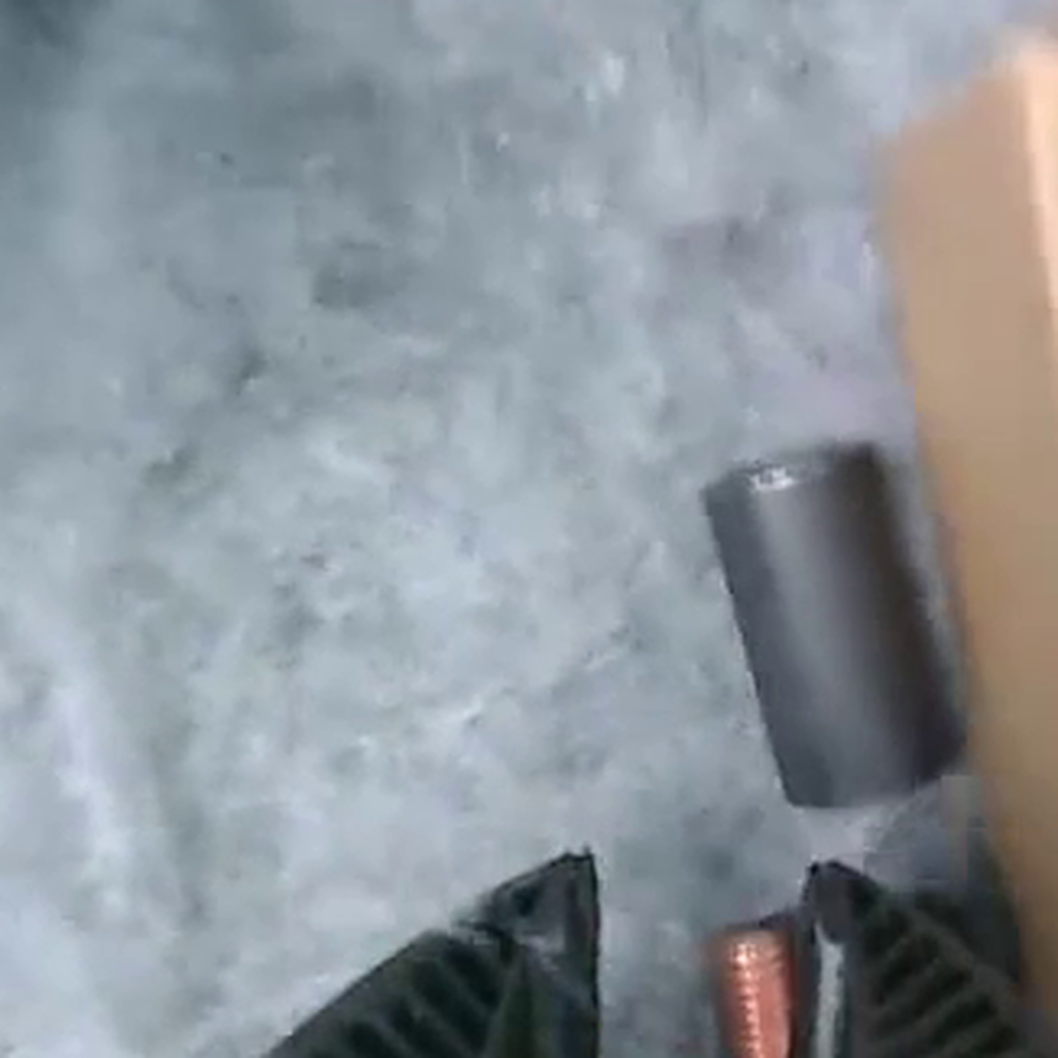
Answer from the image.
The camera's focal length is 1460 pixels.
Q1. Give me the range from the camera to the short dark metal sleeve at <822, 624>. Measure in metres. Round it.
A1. Approx. 0.15 metres

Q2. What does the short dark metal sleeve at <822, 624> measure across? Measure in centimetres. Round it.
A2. Approx. 2 centimetres

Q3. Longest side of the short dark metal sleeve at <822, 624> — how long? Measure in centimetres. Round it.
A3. Approx. 4 centimetres

